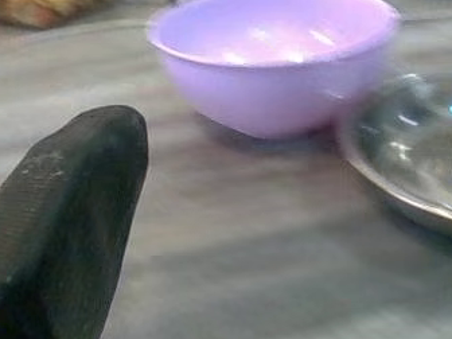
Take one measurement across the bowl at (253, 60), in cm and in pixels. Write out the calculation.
Real size ≈ 12.3 cm
Endpoints: (162, 60), (386, 60)
Size in pixels = 386 - 162 = 224 px
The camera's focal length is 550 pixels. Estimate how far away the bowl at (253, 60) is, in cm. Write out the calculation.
Depth = focal length · real size / size in pixels = 550 · 12.3 / 224 = 30.2 cm
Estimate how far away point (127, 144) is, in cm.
9.0
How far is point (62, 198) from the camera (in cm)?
6.6
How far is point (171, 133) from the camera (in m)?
0.335
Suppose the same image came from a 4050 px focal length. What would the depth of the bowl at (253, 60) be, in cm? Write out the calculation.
Depth = focal length · real size / size in pixels = 4050 · 12.3 / 224 = 222.4 cm
